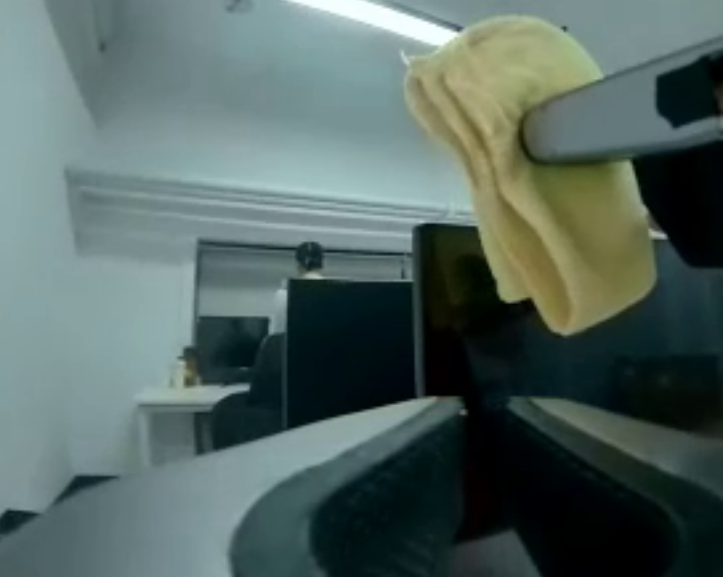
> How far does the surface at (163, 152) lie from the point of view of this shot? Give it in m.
3.05 m
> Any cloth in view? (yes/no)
yes
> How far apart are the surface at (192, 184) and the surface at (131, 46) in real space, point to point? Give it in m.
1.53 m
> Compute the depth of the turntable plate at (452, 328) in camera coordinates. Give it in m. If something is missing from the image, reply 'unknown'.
unknown
